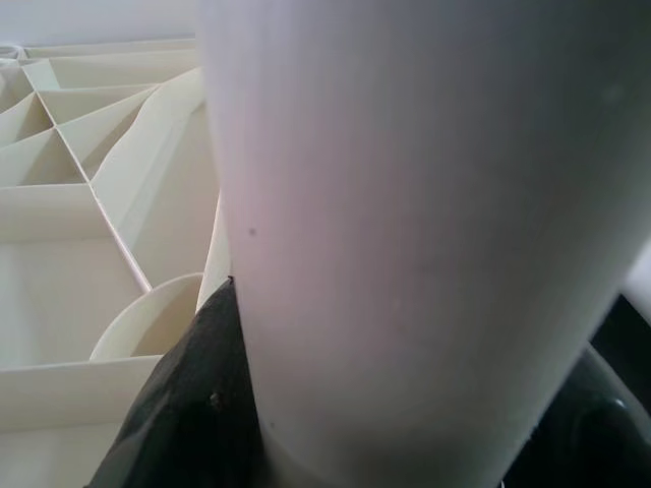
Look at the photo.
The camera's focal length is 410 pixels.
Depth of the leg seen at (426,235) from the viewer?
roughly 4.7 centimetres

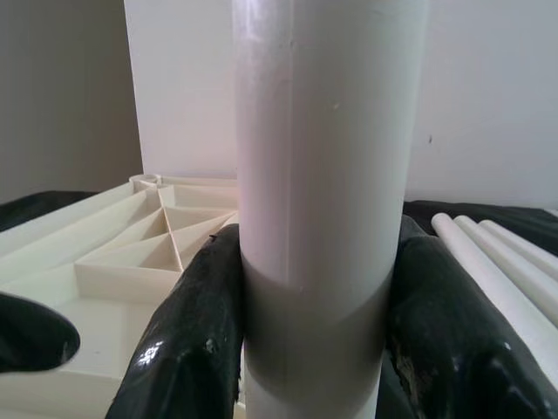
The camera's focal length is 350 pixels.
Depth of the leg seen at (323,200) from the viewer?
roughly 6.0 centimetres

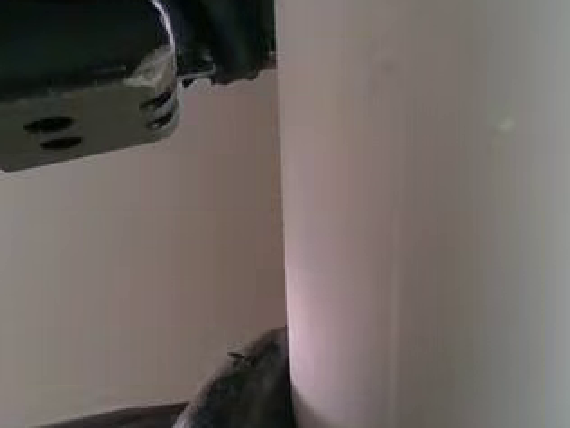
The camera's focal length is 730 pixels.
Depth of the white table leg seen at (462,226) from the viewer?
roughly 5.9 centimetres

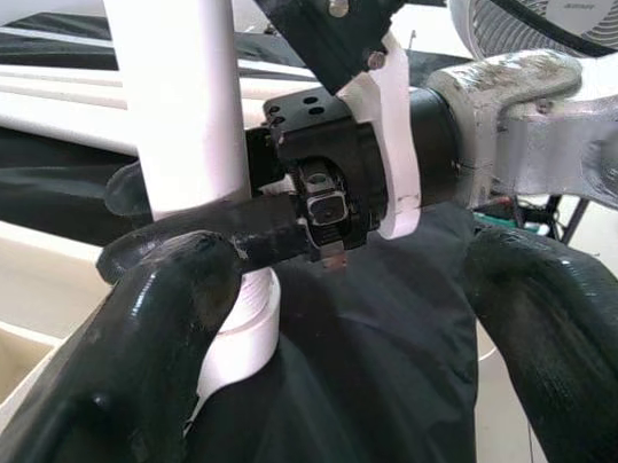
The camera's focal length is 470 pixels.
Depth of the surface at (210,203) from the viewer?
roughly 15.9 centimetres

